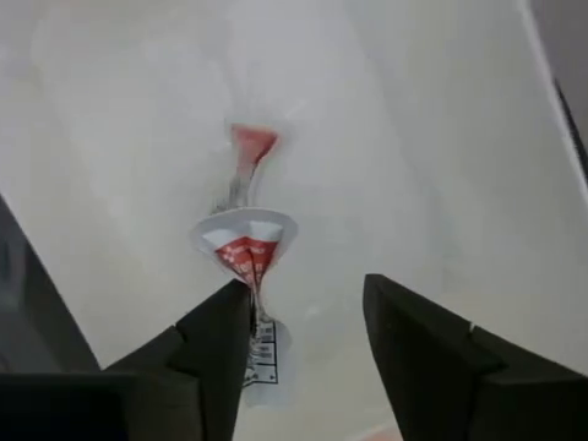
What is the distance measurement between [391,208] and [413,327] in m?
0.096

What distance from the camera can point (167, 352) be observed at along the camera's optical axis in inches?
2.42

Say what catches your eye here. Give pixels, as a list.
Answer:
- small red-marked packet (244, 239)

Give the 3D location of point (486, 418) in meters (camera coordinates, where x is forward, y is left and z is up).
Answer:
(0.057, -0.027, -0.028)

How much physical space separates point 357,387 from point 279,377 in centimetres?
3.5

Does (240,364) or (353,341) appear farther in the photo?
(353,341)

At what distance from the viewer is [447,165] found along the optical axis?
6.32 inches

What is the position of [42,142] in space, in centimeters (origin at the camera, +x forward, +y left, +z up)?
(14.9, 9.9, 3.1)

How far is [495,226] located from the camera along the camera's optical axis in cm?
16.7

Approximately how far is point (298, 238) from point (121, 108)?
0.087m

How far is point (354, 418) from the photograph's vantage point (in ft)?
0.597

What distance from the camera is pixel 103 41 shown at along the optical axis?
0.146 metres

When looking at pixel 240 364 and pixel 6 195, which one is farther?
pixel 6 195

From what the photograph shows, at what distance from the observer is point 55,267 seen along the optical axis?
15.6 cm

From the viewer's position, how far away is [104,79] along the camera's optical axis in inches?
5.85

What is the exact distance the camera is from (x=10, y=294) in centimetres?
15.6

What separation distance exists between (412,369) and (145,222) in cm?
11.8
